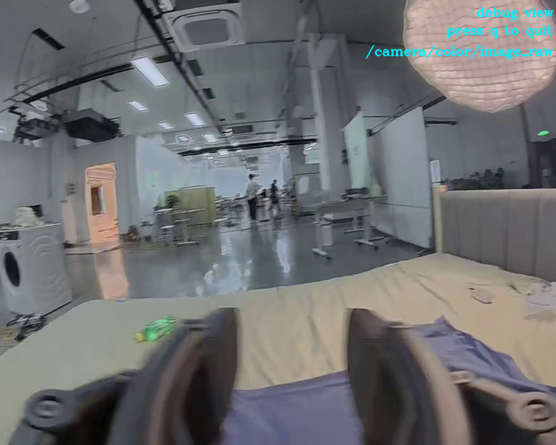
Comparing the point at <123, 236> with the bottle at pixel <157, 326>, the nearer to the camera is the bottle at pixel <157, 326>.
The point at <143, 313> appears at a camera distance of 3 ft.
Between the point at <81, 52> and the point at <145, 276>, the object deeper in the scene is the point at <81, 52>.
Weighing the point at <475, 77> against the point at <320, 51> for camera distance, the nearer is the point at <475, 77>.
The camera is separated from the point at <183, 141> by 25 ft.
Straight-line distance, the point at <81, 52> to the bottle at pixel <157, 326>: 24 ft.
